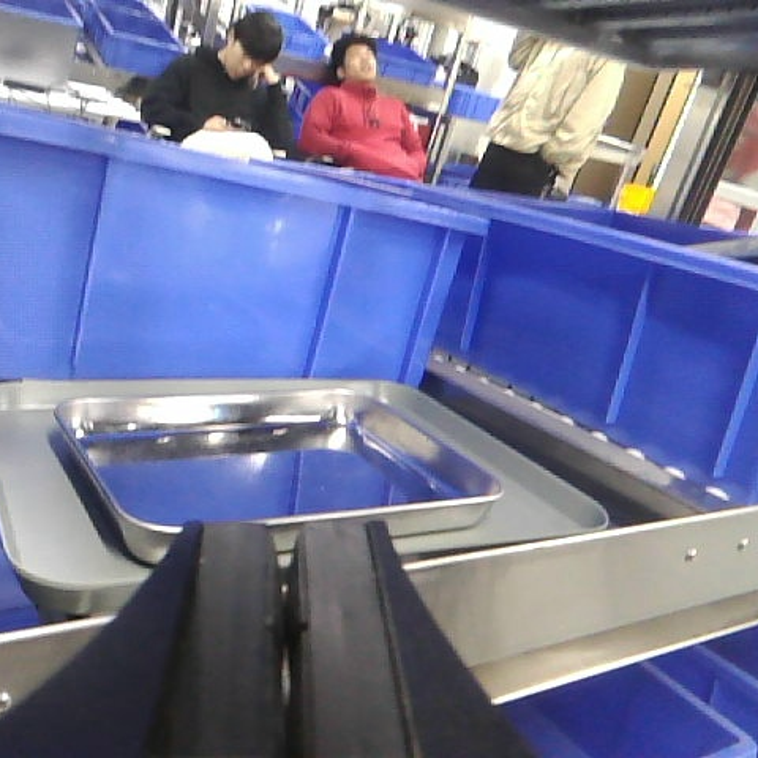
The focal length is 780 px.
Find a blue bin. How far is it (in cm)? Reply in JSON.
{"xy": [180, 261], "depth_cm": 55.0}
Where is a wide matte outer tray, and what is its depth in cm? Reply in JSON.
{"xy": [370, 465], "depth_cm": 54.9}
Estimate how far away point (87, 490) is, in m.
0.42
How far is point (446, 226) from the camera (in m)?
0.64
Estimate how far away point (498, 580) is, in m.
0.41
